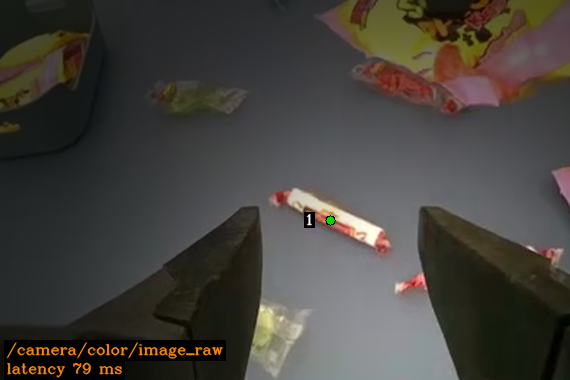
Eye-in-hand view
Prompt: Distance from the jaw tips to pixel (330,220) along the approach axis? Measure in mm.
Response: 161

